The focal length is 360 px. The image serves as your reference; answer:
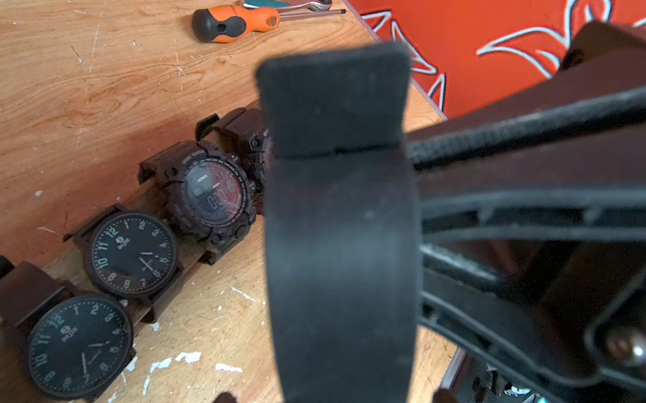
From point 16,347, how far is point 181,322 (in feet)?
0.368

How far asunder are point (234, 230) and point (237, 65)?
0.796ft

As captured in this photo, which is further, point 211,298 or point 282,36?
point 282,36

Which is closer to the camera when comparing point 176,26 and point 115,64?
point 115,64

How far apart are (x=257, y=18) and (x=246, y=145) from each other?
0.241 metres

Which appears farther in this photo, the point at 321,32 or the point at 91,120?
the point at 321,32

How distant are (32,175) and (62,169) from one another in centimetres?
1.8

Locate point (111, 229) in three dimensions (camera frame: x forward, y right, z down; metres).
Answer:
(0.176, -0.101, 0.013)

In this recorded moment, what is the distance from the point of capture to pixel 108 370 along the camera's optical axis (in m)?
0.164

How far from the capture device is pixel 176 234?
0.200 meters

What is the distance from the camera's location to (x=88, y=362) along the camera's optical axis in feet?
0.522

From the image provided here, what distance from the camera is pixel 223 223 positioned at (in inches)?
8.06

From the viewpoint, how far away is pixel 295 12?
0.485m

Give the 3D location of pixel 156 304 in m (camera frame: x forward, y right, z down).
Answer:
(0.185, -0.084, 0.049)

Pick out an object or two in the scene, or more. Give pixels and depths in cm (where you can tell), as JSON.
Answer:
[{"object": "black rubber-strapped watch", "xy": [339, 282]}, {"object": "screwdriver", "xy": [237, 23], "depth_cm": 38.4}]

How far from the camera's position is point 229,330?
0.271 m

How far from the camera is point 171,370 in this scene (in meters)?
0.243

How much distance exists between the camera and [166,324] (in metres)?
0.253
